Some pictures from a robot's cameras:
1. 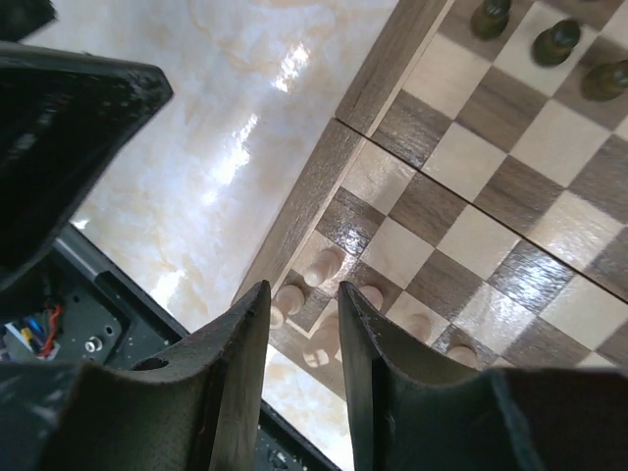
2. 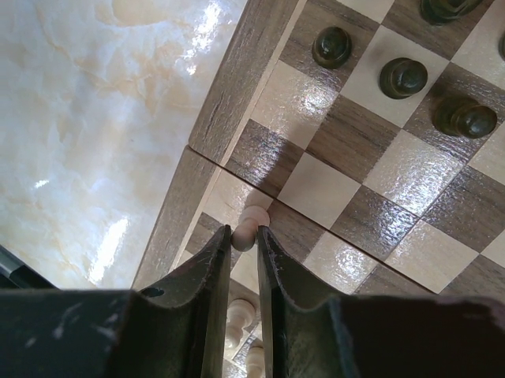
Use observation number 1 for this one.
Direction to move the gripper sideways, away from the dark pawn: left.
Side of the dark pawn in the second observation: right.
